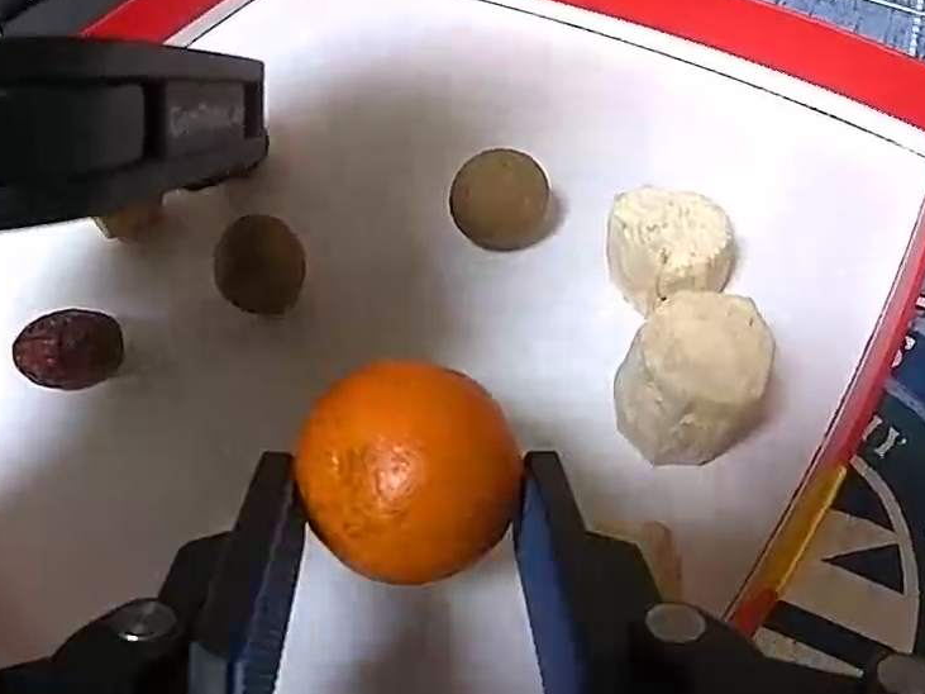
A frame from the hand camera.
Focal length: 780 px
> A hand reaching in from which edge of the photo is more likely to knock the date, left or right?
left
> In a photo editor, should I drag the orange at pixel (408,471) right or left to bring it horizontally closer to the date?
left
